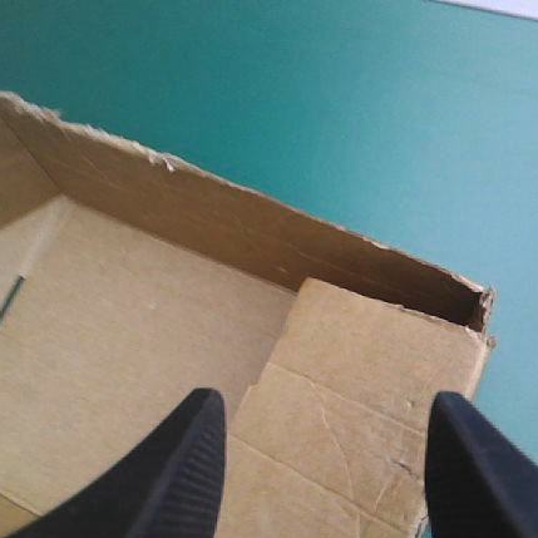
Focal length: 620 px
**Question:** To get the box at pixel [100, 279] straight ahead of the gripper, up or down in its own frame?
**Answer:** down

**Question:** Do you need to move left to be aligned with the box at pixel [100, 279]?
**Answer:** yes

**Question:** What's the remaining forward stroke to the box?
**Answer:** ~26.2 centimetres

